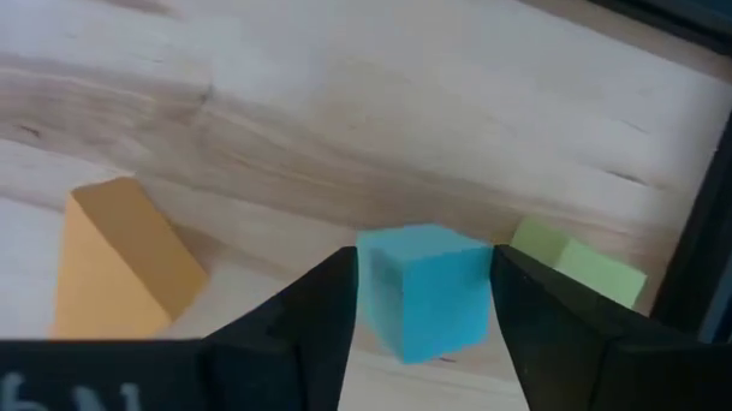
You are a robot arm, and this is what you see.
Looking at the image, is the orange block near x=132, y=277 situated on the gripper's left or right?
left

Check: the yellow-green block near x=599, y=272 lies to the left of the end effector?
no

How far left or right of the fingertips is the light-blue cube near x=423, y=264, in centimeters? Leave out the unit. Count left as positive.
0.2

